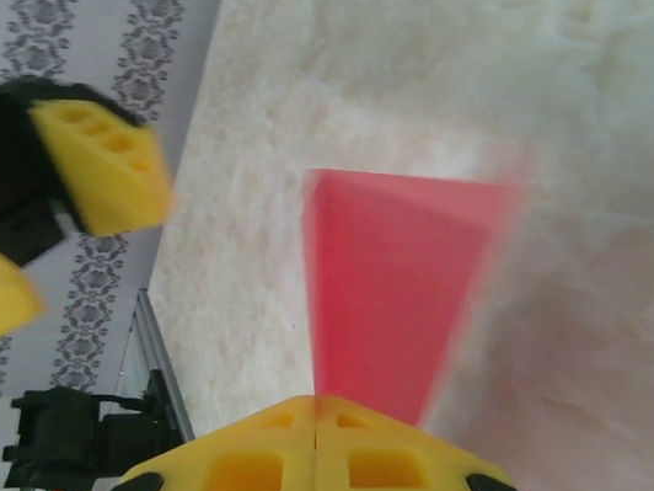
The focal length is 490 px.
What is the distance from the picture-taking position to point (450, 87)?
233 mm

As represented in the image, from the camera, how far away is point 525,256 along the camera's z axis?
0.184 meters

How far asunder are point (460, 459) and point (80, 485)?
47.6 cm

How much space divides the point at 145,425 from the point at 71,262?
13.32 inches

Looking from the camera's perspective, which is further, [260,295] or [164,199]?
[260,295]

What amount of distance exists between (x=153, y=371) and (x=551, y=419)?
48.9 cm

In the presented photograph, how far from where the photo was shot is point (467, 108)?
22.1cm

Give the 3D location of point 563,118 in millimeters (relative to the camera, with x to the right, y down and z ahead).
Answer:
(88, -47, 180)

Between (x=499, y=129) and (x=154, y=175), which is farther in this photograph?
(x=499, y=129)

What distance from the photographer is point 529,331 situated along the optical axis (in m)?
0.178

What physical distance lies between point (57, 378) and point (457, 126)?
2.487 feet

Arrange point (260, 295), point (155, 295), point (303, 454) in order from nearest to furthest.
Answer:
point (303, 454) < point (260, 295) < point (155, 295)

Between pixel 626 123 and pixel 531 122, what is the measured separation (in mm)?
37

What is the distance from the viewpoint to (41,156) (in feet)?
0.575

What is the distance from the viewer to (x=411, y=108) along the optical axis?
25.6 cm

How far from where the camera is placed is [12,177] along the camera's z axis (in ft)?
0.597

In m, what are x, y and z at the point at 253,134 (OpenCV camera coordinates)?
(-0.067, -0.102, 0.443)

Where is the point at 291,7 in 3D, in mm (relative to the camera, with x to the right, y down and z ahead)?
(-31, -207, 415)

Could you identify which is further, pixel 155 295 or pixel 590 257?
pixel 155 295

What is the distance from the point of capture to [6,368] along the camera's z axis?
0.700m

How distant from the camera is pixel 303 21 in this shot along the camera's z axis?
0.390 m

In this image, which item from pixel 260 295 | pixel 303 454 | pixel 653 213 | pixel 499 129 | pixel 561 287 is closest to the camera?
pixel 303 454

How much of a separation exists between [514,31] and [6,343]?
76.8cm
